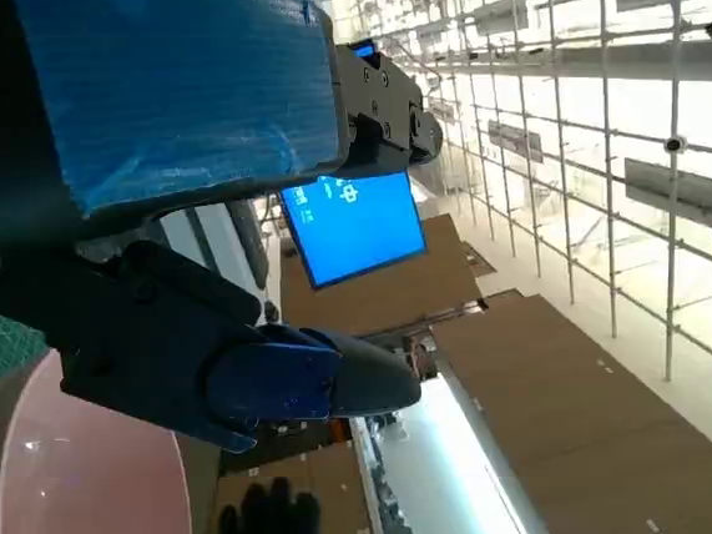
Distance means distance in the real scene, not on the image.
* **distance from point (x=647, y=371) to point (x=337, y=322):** 216 centimetres
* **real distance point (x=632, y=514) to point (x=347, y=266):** 168 centimetres
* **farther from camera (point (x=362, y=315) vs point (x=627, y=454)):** point (x=362, y=315)
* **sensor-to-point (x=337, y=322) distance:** 383 centimetres
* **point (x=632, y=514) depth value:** 203 centimetres
